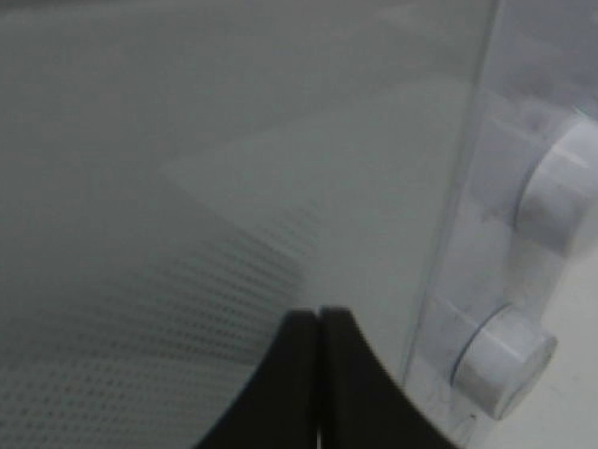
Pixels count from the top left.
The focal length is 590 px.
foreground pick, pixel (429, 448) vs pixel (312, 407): Pixel (429, 448).
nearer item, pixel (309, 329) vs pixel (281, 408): Pixel (281, 408).
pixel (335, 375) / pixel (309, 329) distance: 0.016 meters.
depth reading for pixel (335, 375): 0.092 meters.
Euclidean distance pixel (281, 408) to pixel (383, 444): 0.016 meters.
